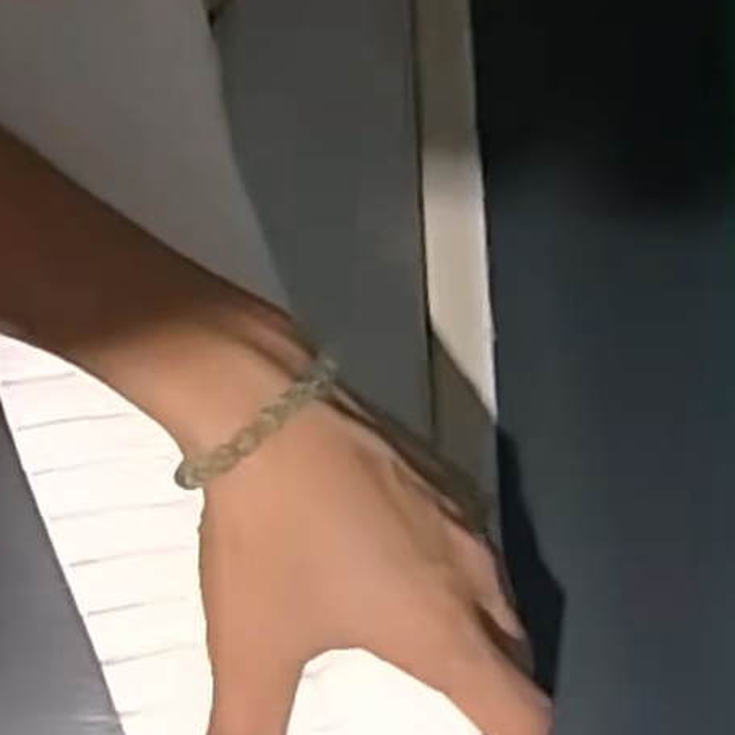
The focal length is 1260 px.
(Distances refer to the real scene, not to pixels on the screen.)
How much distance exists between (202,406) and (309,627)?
71 mm

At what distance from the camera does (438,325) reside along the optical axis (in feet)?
1.595

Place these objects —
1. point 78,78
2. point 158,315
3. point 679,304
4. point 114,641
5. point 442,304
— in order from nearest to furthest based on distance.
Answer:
point 158,315 → point 114,641 → point 78,78 → point 442,304 → point 679,304

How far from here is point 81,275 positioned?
327 mm

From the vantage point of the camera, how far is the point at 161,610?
385 millimetres

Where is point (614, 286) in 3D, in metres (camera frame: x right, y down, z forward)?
(0.107, -0.036, 0.552)

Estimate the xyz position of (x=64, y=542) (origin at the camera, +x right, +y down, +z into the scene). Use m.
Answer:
(-0.095, 0.055, 0.391)

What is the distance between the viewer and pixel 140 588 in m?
0.386

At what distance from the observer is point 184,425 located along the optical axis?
1.082 feet

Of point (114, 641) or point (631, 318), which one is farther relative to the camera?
point (631, 318)

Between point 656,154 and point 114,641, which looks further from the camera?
point 656,154

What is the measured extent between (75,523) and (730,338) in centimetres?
29.4

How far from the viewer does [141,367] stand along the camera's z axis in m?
0.329

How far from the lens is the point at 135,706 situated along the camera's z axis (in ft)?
1.238

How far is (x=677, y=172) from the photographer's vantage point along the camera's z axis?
1.739 ft

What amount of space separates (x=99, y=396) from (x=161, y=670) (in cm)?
8.8

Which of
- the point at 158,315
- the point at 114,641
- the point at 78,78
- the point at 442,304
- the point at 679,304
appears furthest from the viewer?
the point at 679,304

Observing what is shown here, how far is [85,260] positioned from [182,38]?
0.461 ft

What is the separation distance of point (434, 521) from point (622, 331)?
0.765ft

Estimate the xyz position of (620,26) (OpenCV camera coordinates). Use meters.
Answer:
(0.113, -0.152, 0.562)

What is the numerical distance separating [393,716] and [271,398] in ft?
0.359

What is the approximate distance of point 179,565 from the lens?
389mm

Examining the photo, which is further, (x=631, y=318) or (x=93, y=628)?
(x=631, y=318)
